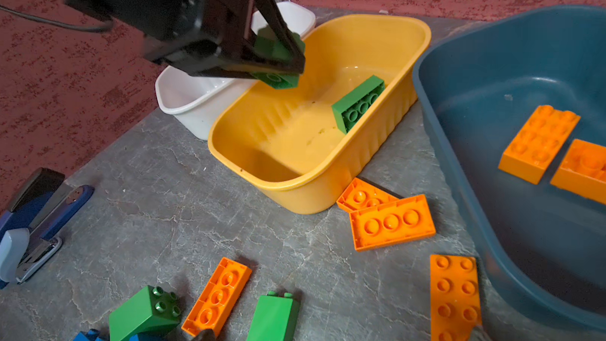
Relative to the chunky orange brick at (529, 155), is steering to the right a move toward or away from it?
toward
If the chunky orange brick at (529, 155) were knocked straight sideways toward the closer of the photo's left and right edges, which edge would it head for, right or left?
right
